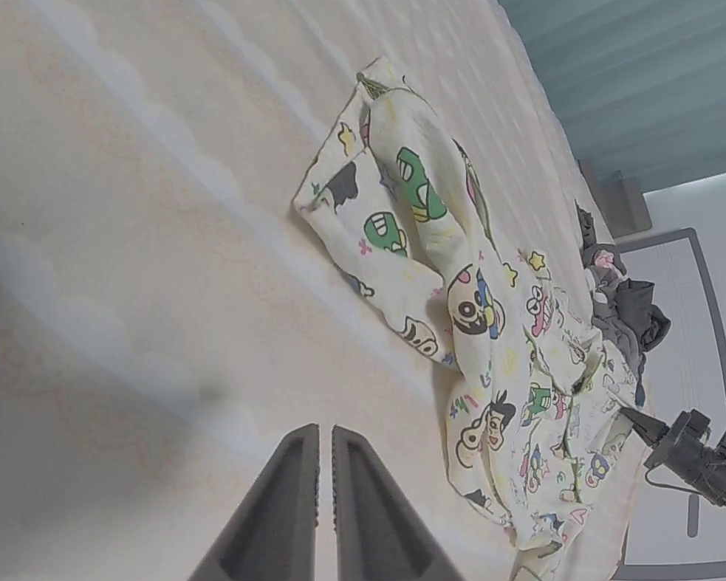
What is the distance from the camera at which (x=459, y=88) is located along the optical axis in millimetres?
416

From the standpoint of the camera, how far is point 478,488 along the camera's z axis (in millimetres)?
269

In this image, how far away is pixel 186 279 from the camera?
127 mm

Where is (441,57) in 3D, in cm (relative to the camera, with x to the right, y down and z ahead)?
(9.7, -26.9, 39.4)

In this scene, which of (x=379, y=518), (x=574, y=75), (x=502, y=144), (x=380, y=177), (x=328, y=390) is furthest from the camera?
(x=574, y=75)

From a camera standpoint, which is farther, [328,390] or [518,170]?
[518,170]

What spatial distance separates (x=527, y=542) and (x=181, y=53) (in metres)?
0.469

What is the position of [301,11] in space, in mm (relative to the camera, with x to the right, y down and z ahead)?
(-38, -184, 210)

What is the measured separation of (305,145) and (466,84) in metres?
0.355

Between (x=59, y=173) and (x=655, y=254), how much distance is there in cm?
219.4

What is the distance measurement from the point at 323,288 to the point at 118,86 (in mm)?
123

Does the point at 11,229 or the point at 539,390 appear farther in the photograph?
the point at 539,390

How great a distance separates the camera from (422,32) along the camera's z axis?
36.7cm

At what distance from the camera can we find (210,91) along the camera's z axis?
0.481 feet

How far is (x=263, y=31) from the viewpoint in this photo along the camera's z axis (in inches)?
7.02

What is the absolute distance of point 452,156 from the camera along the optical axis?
23.0 cm

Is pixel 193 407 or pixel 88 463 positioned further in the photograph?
pixel 193 407

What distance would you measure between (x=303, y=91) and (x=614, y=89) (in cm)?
178.1

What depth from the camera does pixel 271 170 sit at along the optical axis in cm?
16.8

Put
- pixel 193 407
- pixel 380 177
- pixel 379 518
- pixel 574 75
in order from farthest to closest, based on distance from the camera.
1. pixel 574 75
2. pixel 380 177
3. pixel 193 407
4. pixel 379 518

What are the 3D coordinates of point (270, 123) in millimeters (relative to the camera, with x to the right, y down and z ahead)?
(-45, -82, 173)

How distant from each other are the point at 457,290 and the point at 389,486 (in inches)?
6.68

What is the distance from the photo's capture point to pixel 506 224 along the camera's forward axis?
0.447 metres
